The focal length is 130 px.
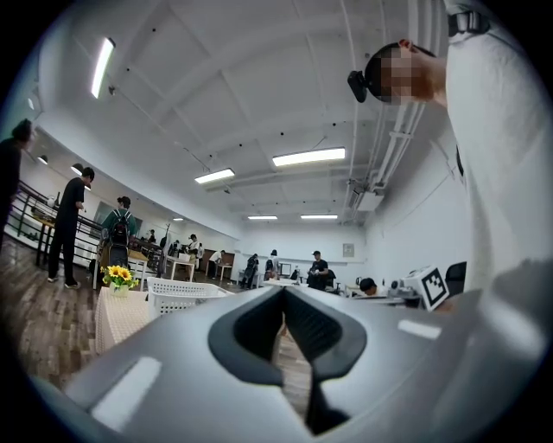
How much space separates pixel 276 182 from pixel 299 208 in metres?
1.874

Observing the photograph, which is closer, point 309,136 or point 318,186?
point 309,136

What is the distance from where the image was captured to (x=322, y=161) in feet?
9.328

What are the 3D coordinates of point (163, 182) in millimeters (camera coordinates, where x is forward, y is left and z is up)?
(2970, 3333, 1132)

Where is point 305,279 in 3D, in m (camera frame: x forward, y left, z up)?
(4.806, -1.035, -2.266)

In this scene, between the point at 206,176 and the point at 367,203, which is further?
the point at 367,203

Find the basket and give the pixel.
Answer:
(176, 295)

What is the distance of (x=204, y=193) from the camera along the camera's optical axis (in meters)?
4.347

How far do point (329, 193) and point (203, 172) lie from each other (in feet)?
13.291

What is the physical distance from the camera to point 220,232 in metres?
5.035

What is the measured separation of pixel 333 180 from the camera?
3279 millimetres

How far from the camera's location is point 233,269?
17.897 ft

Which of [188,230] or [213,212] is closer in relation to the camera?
[213,212]

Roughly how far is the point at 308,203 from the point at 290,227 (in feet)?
4.754

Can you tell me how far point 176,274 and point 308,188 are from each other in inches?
218.90

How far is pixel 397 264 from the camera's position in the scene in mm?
2224

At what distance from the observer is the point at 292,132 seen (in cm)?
234.7

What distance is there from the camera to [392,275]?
2312 mm
